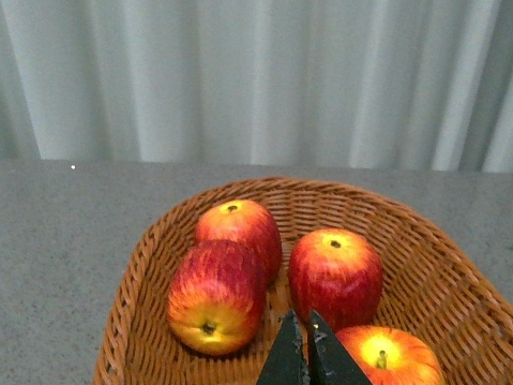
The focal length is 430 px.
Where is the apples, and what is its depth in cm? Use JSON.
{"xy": [335, 275], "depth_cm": 28.7}
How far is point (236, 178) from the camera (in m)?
0.590
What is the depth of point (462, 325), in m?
0.279
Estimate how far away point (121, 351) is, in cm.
22.6
